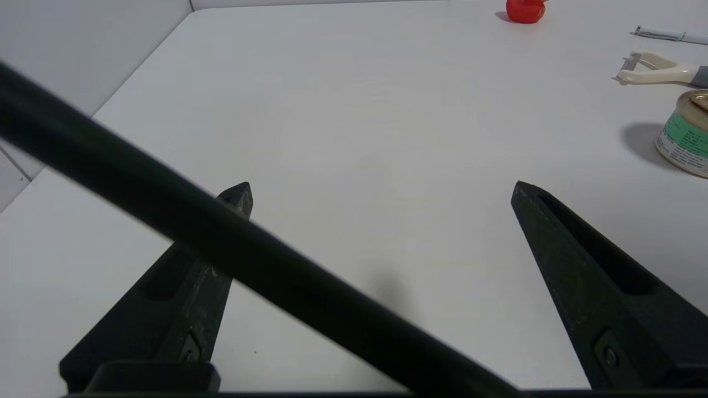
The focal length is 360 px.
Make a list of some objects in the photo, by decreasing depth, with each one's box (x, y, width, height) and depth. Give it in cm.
1. silver pen: [635, 25, 73, 20], 42.1 cm
2. white vegetable peeler: [617, 51, 91, 37], 34.1 cm

